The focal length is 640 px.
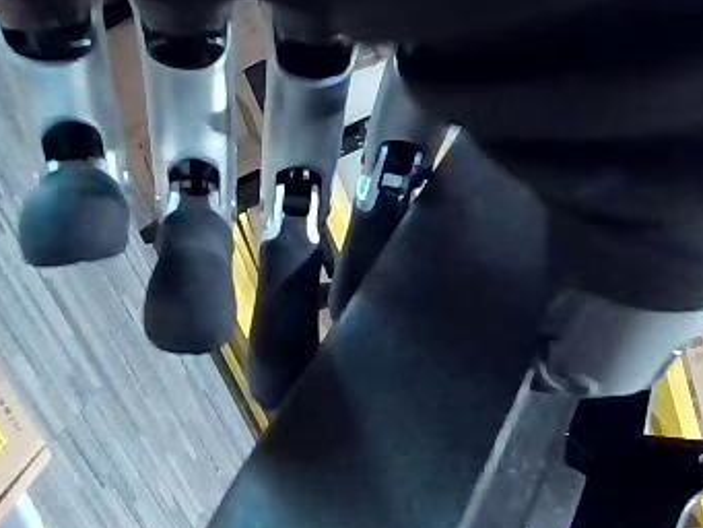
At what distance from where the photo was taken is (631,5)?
0.223 feet

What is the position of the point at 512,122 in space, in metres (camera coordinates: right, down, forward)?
(0.019, -0.017, 0.085)

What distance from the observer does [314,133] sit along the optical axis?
161mm

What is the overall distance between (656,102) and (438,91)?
0.025 meters

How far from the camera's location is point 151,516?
1.350 meters

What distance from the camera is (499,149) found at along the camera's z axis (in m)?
0.088

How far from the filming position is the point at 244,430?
2.026m

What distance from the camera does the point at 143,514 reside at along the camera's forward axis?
131.9 cm

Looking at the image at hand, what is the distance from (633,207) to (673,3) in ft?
0.120

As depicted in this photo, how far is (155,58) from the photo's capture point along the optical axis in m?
0.140

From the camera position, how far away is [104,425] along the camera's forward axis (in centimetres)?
130.8

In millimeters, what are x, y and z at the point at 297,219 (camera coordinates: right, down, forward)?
(-14, -11, 165)

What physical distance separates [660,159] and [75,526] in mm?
1258

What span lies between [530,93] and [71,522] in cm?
125.0

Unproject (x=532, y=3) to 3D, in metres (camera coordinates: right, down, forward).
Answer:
(0.018, -0.027, 0.072)

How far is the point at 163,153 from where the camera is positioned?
0.524 feet

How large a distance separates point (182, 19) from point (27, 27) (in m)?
0.028
